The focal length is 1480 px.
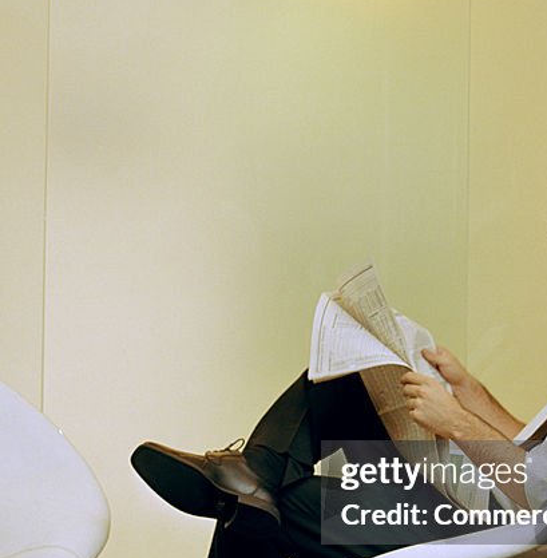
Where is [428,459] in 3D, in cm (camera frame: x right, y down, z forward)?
(28, 33, 270)

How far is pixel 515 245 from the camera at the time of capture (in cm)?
348

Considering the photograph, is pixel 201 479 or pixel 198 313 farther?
pixel 198 313

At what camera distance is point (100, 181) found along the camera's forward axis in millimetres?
3453

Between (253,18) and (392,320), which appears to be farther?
(253,18)

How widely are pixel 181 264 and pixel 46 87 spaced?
52 centimetres

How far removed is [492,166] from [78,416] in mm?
1130

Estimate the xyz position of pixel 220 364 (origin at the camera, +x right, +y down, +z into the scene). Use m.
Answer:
(-0.13, 0.20, 3.46)

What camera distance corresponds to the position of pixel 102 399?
3.45 metres

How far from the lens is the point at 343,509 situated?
105 inches

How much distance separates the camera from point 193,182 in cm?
346

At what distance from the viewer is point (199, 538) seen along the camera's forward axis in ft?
11.4

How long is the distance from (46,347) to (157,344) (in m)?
0.26

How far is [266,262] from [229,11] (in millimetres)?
595

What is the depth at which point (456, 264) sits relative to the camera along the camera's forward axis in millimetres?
3472

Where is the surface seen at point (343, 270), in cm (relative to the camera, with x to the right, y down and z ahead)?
(16, -2, 347)

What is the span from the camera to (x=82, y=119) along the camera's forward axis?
11.3 feet

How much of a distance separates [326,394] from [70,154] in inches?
41.8

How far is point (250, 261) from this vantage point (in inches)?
136

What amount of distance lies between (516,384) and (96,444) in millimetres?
990

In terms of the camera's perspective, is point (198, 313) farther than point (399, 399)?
Yes
